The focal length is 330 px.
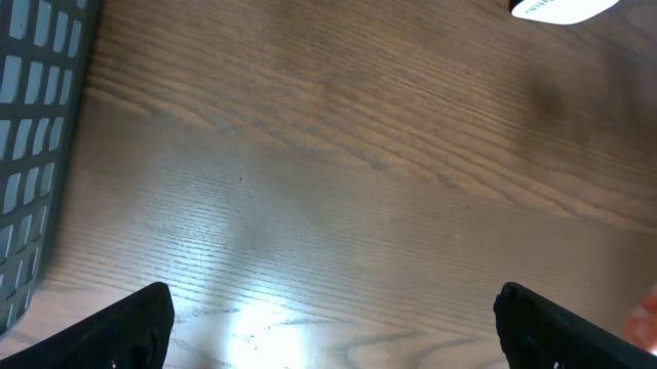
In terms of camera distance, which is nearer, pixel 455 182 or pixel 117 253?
pixel 117 253

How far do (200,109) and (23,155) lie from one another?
137 millimetres

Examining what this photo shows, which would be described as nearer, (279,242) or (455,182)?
(279,242)

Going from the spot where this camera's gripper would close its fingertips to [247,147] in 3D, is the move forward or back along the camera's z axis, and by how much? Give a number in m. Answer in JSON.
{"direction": "forward", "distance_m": 0.233}

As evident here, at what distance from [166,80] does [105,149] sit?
0.279 ft

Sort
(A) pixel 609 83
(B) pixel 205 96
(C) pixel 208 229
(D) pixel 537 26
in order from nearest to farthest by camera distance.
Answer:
(B) pixel 205 96, (C) pixel 208 229, (D) pixel 537 26, (A) pixel 609 83

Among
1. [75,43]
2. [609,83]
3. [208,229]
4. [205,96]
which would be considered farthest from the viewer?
[609,83]

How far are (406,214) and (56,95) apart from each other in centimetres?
32.7

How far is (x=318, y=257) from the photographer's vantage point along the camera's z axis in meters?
0.36

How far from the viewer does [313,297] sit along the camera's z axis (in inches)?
14.62

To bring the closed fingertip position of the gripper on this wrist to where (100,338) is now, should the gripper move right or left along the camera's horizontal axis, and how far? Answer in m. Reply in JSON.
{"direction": "left", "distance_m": 0.049}

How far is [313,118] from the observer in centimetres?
33.6

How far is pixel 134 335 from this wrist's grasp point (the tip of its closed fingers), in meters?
0.05

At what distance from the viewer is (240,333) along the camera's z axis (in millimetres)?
362

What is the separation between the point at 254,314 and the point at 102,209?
184 mm

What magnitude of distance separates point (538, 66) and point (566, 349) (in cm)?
39.9

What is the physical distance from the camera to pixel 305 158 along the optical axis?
342 millimetres

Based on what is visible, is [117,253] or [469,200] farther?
[469,200]

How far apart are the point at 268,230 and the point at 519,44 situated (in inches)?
13.43

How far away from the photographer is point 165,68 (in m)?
0.30

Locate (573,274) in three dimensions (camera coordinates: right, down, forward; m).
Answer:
(0.320, 0.118, 0.437)

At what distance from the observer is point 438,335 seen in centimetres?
41.3

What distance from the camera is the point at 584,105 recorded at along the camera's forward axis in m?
0.40

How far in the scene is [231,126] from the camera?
32.2 centimetres

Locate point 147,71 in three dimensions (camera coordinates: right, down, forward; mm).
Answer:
(-167, -104, 300)

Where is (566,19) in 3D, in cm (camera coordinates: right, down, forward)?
(25.5, -18.0, 35.8)

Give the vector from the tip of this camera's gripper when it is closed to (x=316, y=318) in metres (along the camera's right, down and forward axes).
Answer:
(-0.016, 0.117, 0.282)
